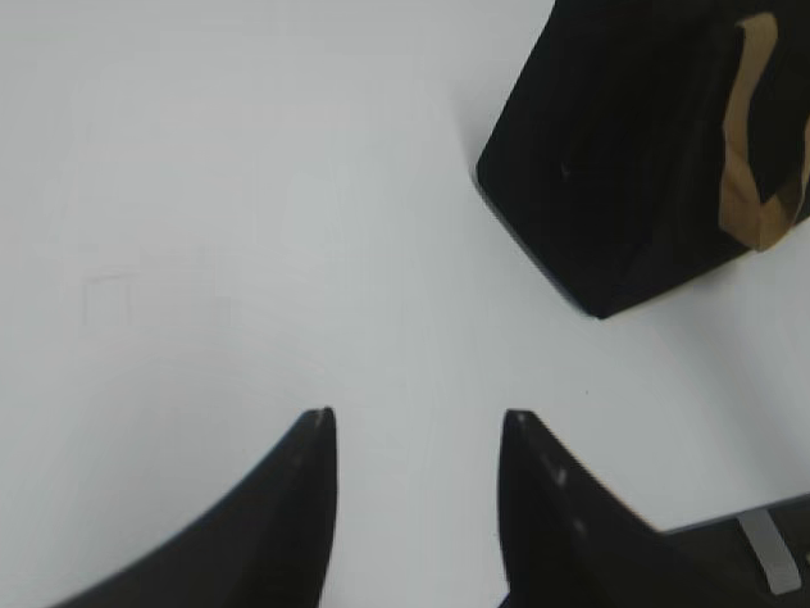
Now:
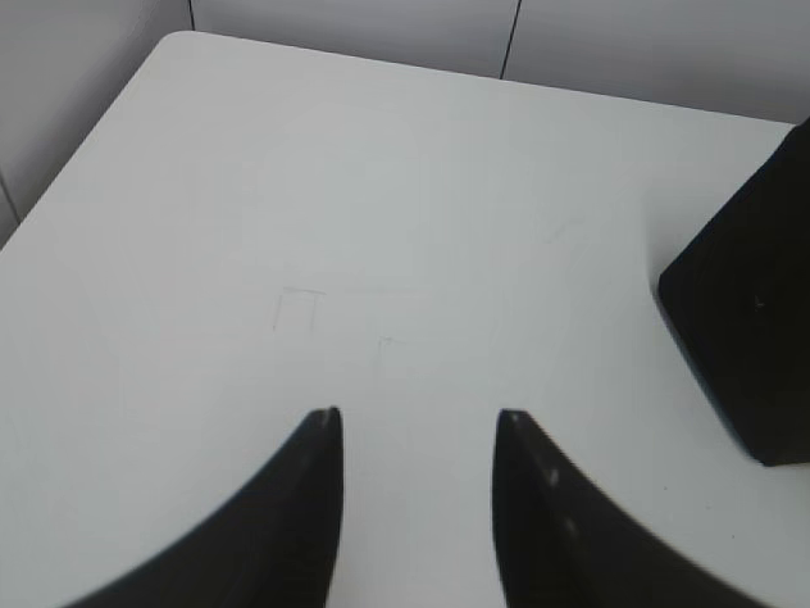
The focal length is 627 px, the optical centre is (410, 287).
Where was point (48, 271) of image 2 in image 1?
out of view
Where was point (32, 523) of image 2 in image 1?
out of view
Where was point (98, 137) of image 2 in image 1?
out of view
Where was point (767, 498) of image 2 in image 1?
[609, 349]
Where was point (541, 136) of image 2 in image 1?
[329, 39]
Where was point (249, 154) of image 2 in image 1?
out of view
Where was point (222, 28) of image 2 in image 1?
out of view
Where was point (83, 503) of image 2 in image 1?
out of view
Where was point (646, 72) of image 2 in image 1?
out of view
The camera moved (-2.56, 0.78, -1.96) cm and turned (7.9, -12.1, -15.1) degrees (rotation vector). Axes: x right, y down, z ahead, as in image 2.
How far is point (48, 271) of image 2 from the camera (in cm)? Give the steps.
In image 1: out of view, so can't triangulate
Estimated depth: about 41.4 cm
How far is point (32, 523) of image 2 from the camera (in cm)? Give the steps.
In image 1: out of view, so can't triangulate
Estimated depth: about 30.9 cm
